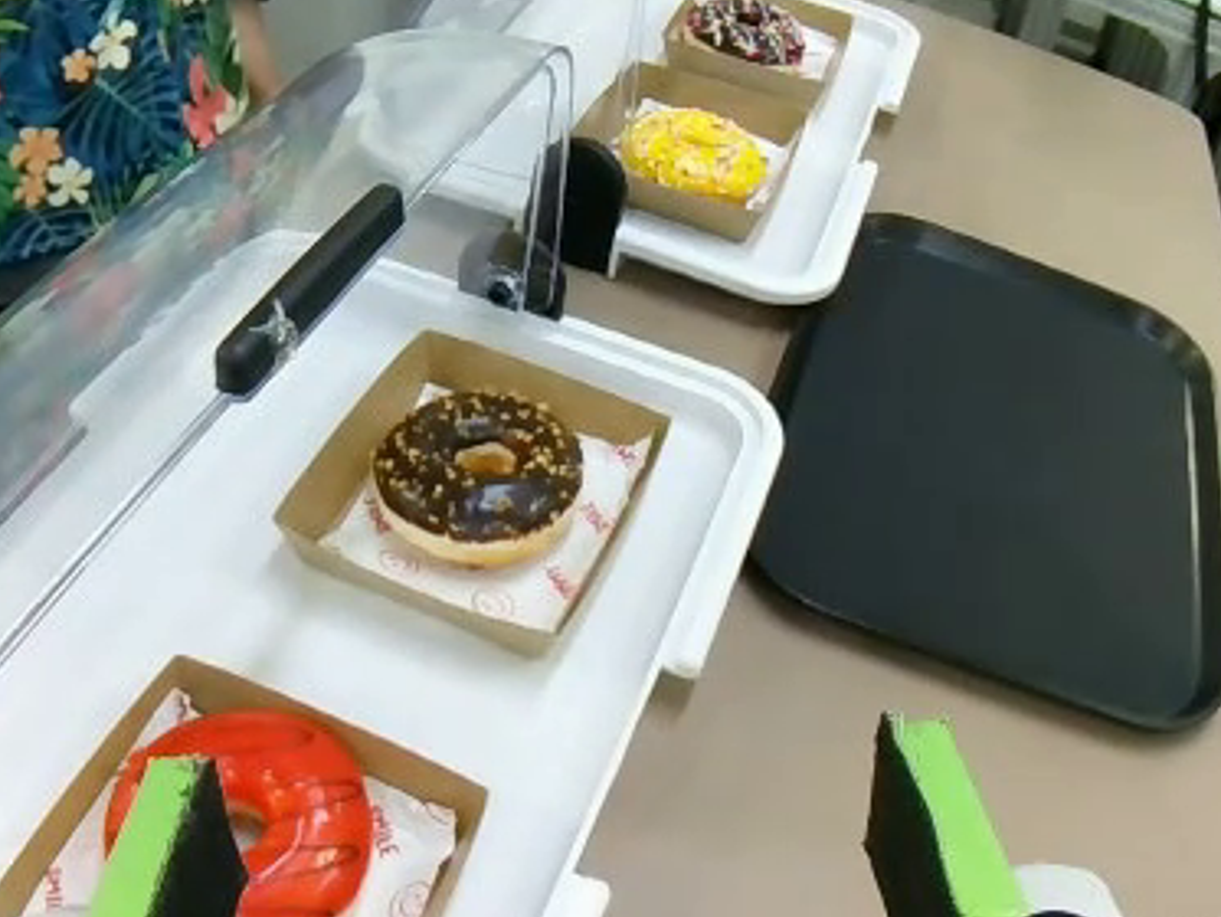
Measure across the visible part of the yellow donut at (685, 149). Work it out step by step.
Real span ~ 9.4 cm
Opposite edges: (623, 136), (767, 167)
Span in pixels = sqrt((767 - 623)**2 + (167 - 136)**2) = 147 px
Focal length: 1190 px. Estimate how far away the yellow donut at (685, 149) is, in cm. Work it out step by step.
Depth = focal length * real span / span in pixels = 1190 * 9.4 / 147 = 76.1 cm
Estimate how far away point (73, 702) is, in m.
0.45
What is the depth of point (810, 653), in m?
0.49
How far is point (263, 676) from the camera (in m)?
0.47
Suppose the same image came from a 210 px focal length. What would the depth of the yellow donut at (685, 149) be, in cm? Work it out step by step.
Depth = focal length * real span / span in pixels = 210 * 9.4 / 147 = 13.4 cm
